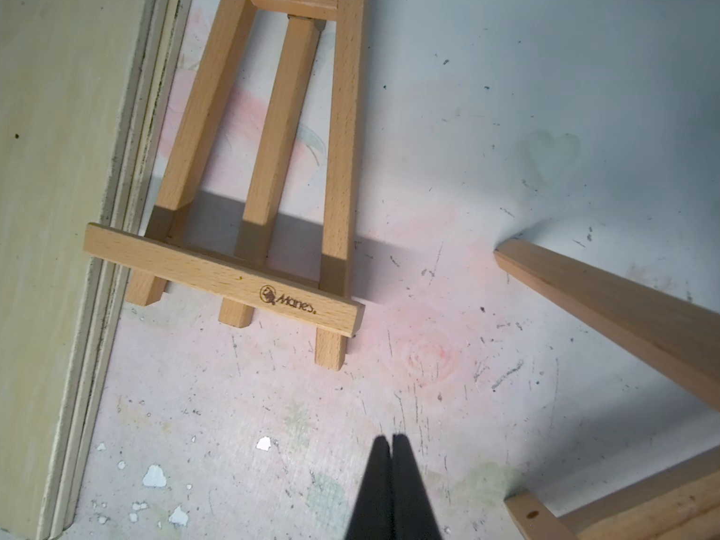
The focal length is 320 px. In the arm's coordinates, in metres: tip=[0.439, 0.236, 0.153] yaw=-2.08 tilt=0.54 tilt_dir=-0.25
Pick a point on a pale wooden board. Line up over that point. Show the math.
Pale wooden board: at (35, 75)
Spot straight below the gripper: (412, 350)
Offset right in the image ~ -0.323 m
Offset up in the image ~ 0.210 m
Image right, in the arm's axes = (cos(yaw), sin(yaw)) = (cos(-2.08), sin(-2.08)) = (-0.487, -0.873)
Image up, in the arm's axes = (-sin(yaw), cos(yaw)) = (0.873, -0.487)
Move = offset right * image right + offset up * image up = -0.323 * (-0.487, -0.873) + 0.210 * (0.873, -0.487) = (0.341, 0.180) m
Target = tip + move = (0.439, 0.236) + (0.341, 0.180) = (0.780, 0.416) m
Distance to move = sqrt(0.341**2 + 0.180**2) = 0.386 m
Lined up before the move (within 0.02 m)? 0.386 >= 0.02, so no
